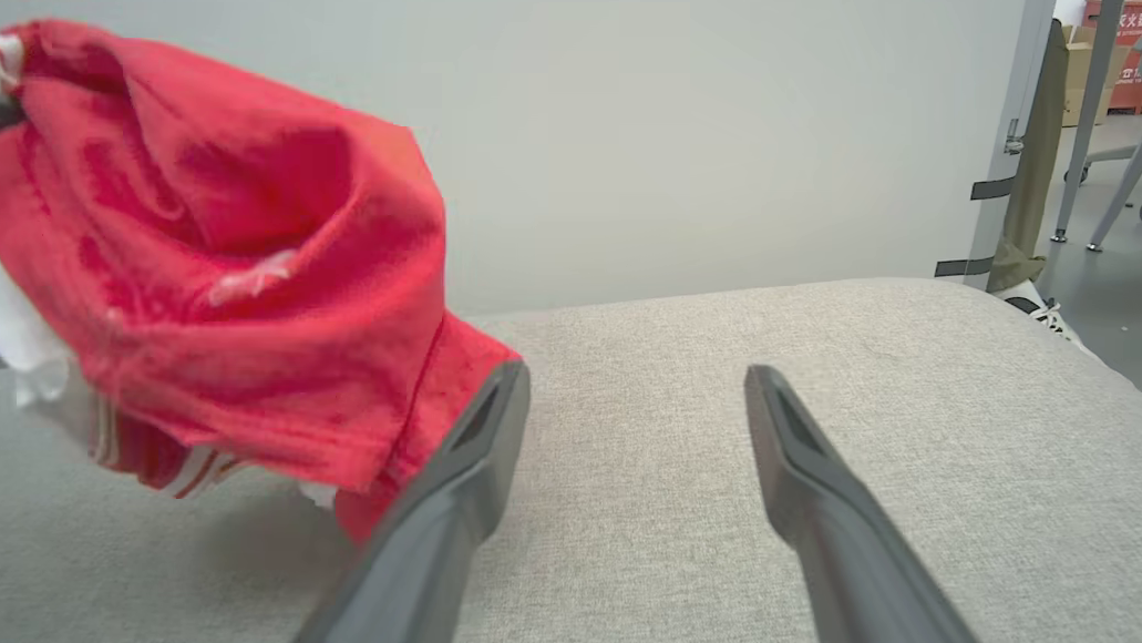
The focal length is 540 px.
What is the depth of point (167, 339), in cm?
15.6
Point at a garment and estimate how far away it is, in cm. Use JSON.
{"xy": [207, 210], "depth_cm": 16.8}
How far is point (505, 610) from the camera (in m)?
0.219
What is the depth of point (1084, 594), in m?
0.207
